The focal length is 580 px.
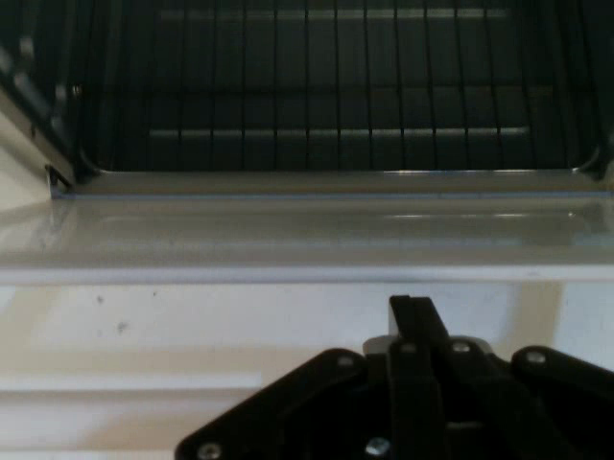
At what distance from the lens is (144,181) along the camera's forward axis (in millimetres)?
419

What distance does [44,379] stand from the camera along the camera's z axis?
414 mm

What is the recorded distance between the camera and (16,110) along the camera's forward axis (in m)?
0.325

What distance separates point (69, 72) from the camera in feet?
1.340

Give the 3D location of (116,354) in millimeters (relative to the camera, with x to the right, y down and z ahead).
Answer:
(-137, 90, 419)

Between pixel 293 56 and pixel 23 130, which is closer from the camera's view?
pixel 23 130

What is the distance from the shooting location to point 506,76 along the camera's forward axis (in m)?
0.461

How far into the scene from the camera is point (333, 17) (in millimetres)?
483

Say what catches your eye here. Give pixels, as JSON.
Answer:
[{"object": "wire rack", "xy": [326, 96]}]

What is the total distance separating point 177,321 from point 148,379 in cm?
4.5

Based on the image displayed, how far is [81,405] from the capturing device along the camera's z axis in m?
0.408

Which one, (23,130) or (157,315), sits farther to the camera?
(157,315)

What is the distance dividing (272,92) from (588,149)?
0.793 ft

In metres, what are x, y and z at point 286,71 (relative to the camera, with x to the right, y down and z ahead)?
(-0.017, -0.128, 0.472)

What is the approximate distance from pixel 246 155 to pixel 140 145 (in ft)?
0.269

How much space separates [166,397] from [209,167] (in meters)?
0.172

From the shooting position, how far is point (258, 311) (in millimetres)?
429

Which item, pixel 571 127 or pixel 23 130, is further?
pixel 571 127
